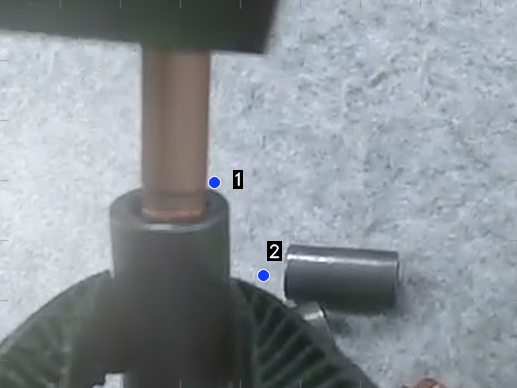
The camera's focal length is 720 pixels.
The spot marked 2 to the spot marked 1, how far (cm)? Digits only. 4.5
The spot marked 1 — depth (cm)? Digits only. 27.6
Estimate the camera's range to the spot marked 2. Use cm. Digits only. 25.0
